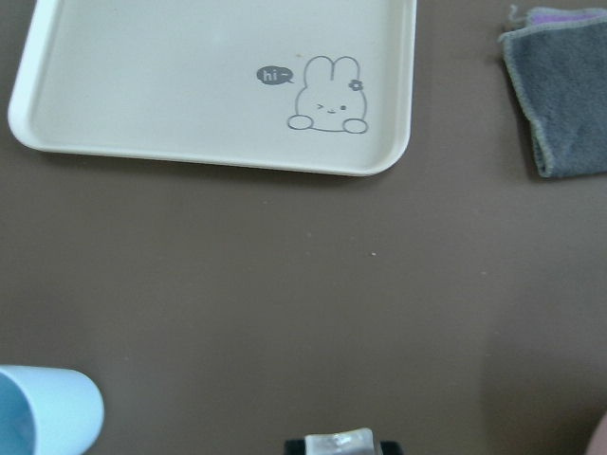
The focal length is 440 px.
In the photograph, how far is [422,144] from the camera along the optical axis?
32.1 centimetres

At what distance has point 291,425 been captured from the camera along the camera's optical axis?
28.6 cm

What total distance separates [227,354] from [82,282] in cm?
12.0

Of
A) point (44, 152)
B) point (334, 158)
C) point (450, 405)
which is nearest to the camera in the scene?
point (450, 405)

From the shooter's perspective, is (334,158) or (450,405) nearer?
(450,405)

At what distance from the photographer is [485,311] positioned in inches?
11.52

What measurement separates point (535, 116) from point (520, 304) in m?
0.13

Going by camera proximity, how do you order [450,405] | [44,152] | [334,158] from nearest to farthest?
[450,405], [334,158], [44,152]

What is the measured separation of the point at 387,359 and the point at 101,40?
1.106 ft

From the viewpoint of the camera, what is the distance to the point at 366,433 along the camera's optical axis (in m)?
0.17

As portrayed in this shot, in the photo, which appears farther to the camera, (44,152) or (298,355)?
(44,152)

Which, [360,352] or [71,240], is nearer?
[360,352]

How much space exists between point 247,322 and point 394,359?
0.335 feet

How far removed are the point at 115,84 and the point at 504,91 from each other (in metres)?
0.30

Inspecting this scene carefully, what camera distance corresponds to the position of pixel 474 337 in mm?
289

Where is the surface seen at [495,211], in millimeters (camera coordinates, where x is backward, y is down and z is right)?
(-307, -10, 133)

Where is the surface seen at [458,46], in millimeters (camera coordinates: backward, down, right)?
(-337, -138, 118)

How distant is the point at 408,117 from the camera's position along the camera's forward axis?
31.4 cm

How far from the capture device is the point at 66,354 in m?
0.31

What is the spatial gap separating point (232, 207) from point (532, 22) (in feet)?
0.86

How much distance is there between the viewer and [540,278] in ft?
0.97

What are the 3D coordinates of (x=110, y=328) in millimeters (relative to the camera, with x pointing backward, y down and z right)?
(-310, 72, -137)

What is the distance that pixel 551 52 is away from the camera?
1.047 ft
